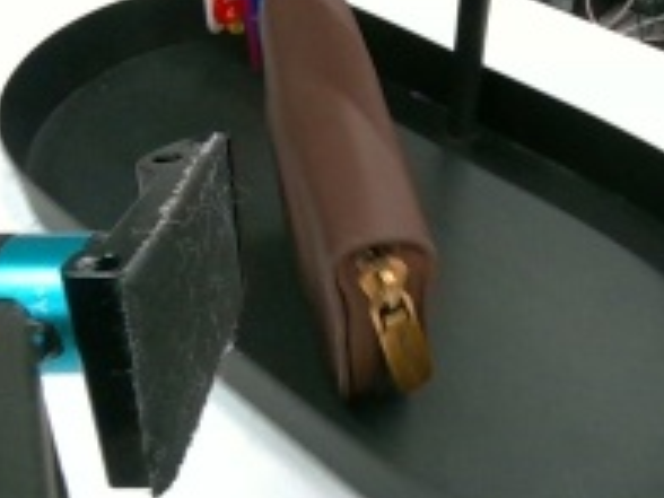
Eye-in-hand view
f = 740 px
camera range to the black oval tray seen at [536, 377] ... 22.1 centimeters
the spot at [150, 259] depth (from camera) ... 8.2 centimeters
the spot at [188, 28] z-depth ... 34.6 centimeters
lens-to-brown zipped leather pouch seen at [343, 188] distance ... 17.2 centimeters
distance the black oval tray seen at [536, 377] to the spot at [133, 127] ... 19.2 centimeters
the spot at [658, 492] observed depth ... 19.3 centimeters
